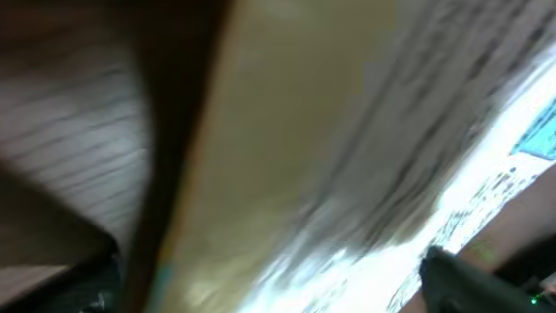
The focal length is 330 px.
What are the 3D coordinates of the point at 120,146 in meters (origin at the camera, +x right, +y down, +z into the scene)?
(-0.036, -0.002, 0.073)

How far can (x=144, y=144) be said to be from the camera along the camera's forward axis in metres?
0.076

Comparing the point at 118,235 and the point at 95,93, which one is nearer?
the point at 95,93

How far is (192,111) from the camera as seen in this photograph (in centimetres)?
7.7

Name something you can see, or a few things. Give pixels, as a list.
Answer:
- packet [368,148]

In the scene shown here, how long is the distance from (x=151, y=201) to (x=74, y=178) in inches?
0.79

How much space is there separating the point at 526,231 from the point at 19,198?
0.385m

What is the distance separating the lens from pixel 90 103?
65 mm

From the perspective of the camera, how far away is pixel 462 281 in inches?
2.96

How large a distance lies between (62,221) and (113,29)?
1.94 inches

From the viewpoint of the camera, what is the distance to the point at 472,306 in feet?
0.223

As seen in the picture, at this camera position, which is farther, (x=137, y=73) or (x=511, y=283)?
(x=511, y=283)

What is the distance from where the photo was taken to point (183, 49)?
67 mm

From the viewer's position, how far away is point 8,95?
2.26 inches

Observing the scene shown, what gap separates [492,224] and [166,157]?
0.255 meters

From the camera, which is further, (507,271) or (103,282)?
(507,271)

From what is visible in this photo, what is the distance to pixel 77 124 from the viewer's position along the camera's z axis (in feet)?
0.217

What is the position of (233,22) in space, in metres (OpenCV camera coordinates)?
(-0.009, -0.028, 0.068)
